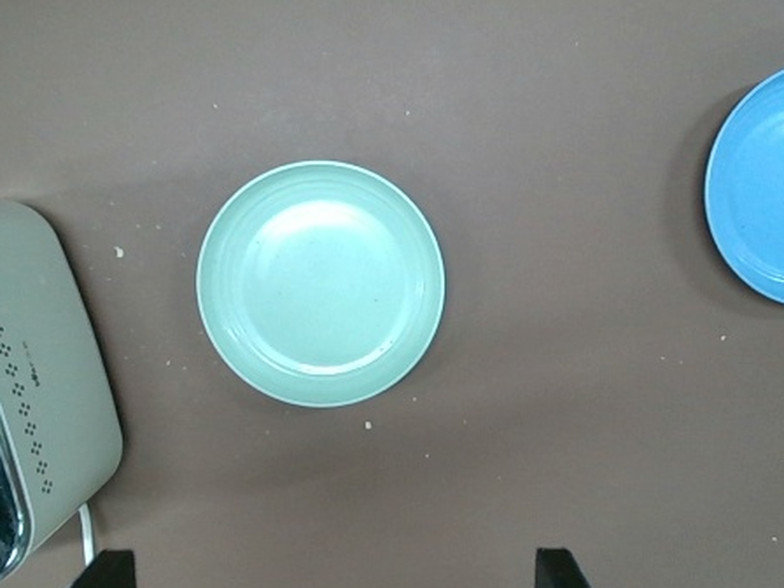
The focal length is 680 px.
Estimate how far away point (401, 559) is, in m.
0.602
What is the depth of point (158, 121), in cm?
55.1
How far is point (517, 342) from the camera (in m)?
0.578
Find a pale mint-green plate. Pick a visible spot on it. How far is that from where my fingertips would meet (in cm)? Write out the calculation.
Where the fingertips would meet: at (337, 562), depth ≈ 16.4 cm
Pale mint-green plate: at (322, 272), depth ≈ 56.2 cm
Ahead = object depth - fingertip depth = 56.2 - 16.4 = 39.8 cm
Right of the fingertips ≈ -3.7 cm
Down from the fingertips ≈ -9.1 cm
Total distance = √(ahead² + right² + down²) = √(39.8² + (-3.7)² + (-9.1)²) = 41.0 cm
